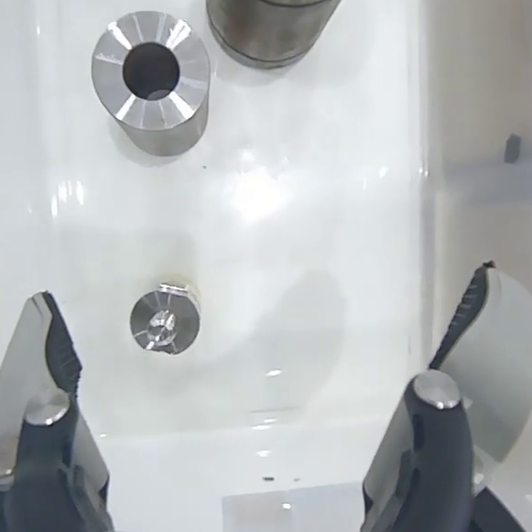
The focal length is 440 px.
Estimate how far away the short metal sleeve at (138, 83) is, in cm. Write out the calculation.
Actual span ≈ 3.7 cm
Edge pixels: (93, 83), (209, 83)
Apparent span = 209 - 93 = 116 px
Depth = focal length × actual span / apparent span = 440 × 3.7 / 116 = 14.0 cm
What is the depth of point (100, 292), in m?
0.194
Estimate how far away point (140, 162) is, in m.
0.189
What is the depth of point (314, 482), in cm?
21.9
